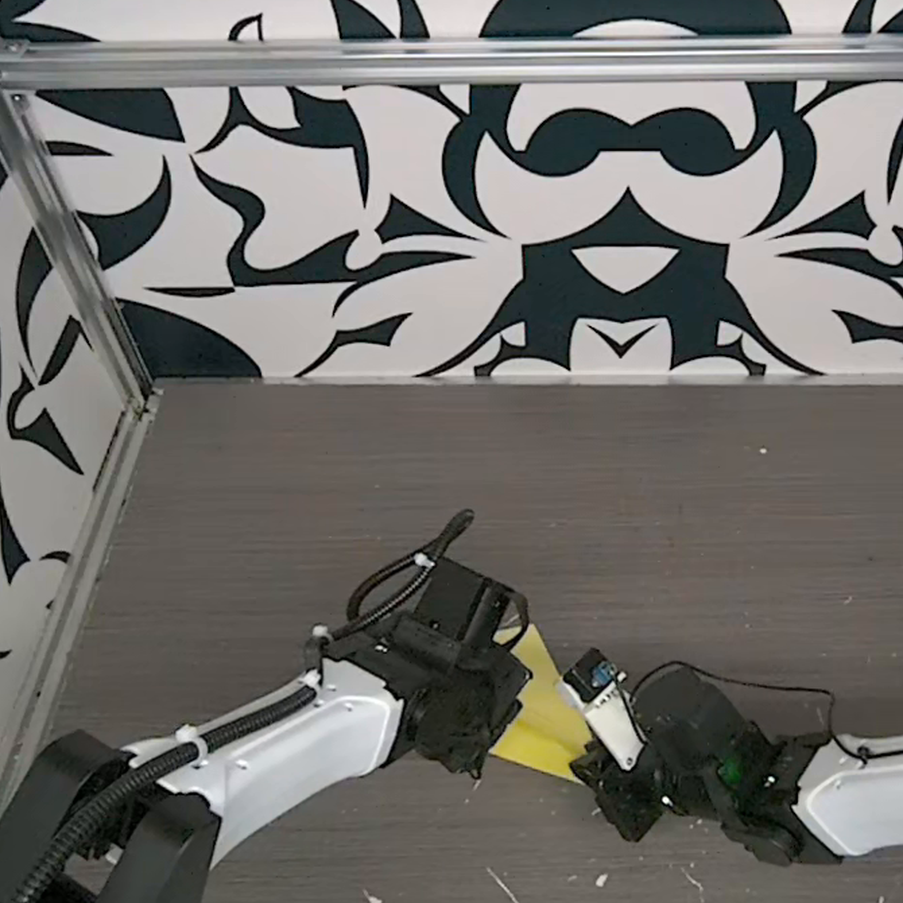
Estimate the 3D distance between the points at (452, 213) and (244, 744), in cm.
73.2
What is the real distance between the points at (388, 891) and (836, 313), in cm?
80.8
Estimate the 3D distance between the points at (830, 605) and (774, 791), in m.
0.395
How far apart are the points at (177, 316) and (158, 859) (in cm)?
89.7
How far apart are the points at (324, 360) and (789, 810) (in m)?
0.840
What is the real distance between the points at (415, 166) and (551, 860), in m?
0.696
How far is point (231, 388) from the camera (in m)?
1.291
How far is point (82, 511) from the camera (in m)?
1.183
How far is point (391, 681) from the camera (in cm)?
63.9
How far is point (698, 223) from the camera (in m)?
1.118
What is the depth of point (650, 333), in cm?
124.1
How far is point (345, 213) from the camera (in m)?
1.103
